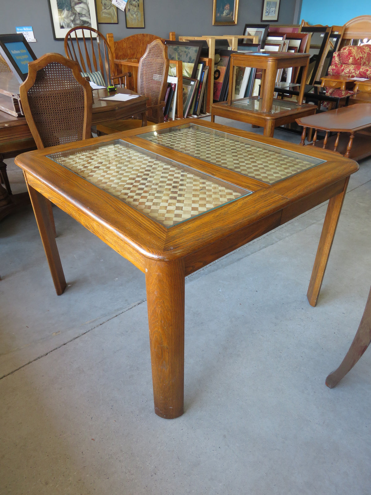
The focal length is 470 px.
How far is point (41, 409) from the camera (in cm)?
207.9
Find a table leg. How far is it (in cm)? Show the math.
Pixel: (166, 333)
Endpoints: (163, 262), (169, 418)
Span in pixels = √((169 − 163)² + (418 − 262)²) = 156 px
Real span ≈ 58.7 cm
Distance from the camera = focal length × real span ÷ span in pixels = 470 × 58.7 ÷ 156 = 176.9 cm
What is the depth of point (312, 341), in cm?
243.8
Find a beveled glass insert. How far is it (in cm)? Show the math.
Pixel: (149, 181)
Endpoints: (50, 154), (250, 193)
Span in pixels = √((250 − 50)² + (193 − 154)²) = 204 px
Real span ≈ 87.2 cm
Distance from the camera = focal length × real span ÷ span in pixels = 470 × 87.2 ÷ 204 = 200.9 cm
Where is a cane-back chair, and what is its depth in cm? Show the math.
Pixel: (56, 102)
Endpoints: (52, 53), (53, 227)
Span in pixels = √((53 − 52)² + (227 − 53)²) = 174 px
Real span ≈ 110.0 cm
Distance from the camera = focal length × real span ÷ span in pixels = 470 × 110.0 ÷ 174 = 297.1 cm
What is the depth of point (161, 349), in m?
1.795
